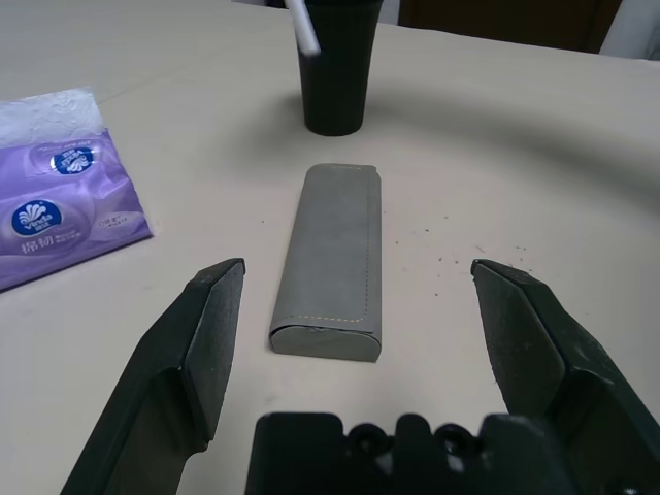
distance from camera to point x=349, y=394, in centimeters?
20.4 cm
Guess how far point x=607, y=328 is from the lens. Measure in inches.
9.1 in
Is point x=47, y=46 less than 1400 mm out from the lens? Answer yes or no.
Yes
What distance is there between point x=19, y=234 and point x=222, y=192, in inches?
5.5 in
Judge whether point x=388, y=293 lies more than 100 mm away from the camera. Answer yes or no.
Yes
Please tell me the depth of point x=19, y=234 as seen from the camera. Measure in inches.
9.3 in
